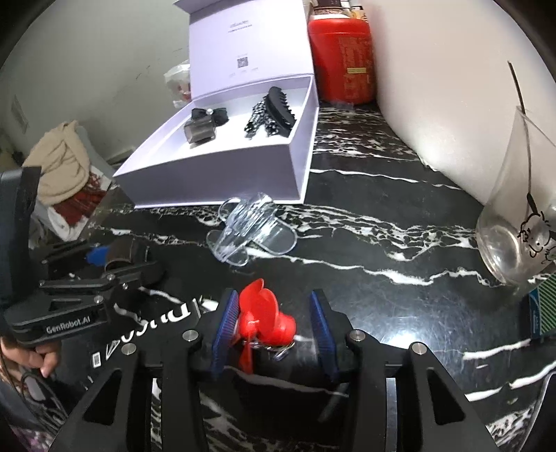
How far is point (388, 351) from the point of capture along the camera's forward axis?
6.7 centimetres

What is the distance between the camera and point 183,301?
0.149m

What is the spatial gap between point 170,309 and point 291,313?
0.094 metres

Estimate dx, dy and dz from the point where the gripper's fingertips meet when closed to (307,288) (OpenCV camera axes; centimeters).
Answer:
(2.0, -0.3, 0.6)

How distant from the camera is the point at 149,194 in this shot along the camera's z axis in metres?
0.217

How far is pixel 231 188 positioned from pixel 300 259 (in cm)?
8.8

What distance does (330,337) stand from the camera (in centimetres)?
7.9

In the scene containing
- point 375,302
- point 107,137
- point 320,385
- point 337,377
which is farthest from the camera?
point 107,137

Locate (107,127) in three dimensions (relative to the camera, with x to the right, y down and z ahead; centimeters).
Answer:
(-77.6, -51.2, 66.9)

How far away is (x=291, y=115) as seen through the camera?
0.238m

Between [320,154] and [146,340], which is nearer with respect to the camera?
[146,340]

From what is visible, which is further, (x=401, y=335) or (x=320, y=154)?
(x=320, y=154)

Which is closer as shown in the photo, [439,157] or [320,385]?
[320,385]

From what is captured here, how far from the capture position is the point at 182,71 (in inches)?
11.43

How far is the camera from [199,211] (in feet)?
0.674

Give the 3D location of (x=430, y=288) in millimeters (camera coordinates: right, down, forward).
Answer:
(103, 34, 111)

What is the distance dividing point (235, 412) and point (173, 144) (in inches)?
13.83

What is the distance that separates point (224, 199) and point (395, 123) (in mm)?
226

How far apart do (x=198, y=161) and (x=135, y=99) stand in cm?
75.2

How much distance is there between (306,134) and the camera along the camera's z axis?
195 mm

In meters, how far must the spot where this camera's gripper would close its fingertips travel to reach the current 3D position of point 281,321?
0.028

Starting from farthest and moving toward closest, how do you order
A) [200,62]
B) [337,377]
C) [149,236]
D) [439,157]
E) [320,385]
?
[200,62] > [149,236] > [439,157] > [320,385] > [337,377]

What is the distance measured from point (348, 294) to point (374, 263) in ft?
0.095

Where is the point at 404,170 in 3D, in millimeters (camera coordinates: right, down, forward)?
(129, -66, 177)

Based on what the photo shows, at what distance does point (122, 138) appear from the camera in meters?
0.723

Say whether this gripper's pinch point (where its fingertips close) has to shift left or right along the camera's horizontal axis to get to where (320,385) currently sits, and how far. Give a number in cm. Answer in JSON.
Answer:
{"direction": "right", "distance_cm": 2.5}

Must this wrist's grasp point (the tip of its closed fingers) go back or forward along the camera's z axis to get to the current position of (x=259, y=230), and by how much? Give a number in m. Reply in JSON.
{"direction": "forward", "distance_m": 0.034}
